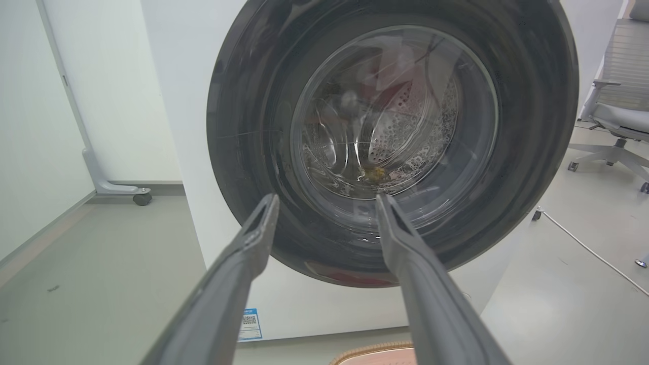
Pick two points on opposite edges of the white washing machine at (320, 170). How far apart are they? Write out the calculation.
Real size ≈ 53.7 cm
Endpoints: (181, 170), (556, 170)
Apparent size = 556 - 181 = 375 px
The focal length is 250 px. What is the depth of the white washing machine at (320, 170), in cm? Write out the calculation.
Distance = focal length · real size / apparent size = 250 · 53.7 / 375 = 35.8 cm
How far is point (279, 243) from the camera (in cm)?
36.7
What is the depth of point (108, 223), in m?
0.838
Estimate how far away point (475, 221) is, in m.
0.399
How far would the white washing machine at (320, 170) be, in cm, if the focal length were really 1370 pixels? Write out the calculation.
Distance = focal length · real size / apparent size = 1370 · 53.7 / 375 = 196.2 cm
